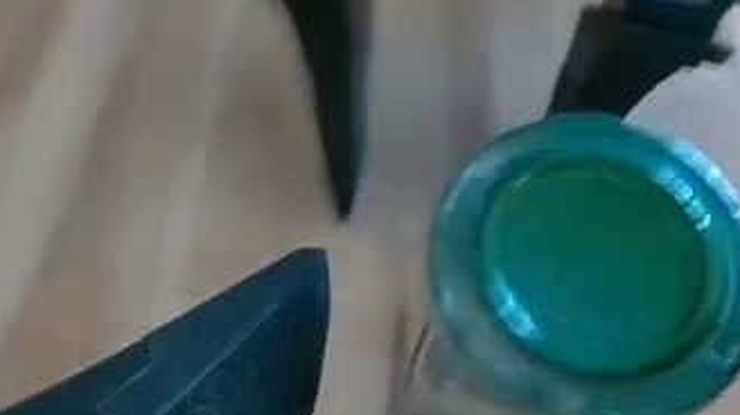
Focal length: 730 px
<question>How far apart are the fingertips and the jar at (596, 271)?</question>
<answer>0.023 meters.</answer>
